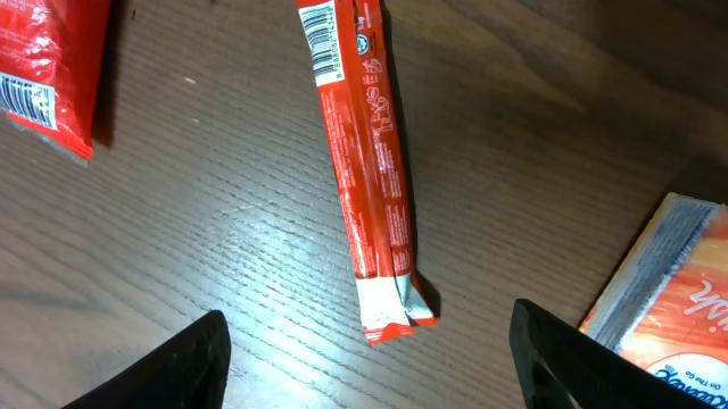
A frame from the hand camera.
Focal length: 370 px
Q1. what's the in-plane offset to the slim red packet located at (x=342, y=22) from the tool tip's line
Reply in plain English.
A1. That's 0.7 cm left and 7.6 cm up.

Q2. how far till the fingertips are even with the slim red packet located at (x=342, y=22)
Reply in plain English.
A2. Roughly 8.6 cm.

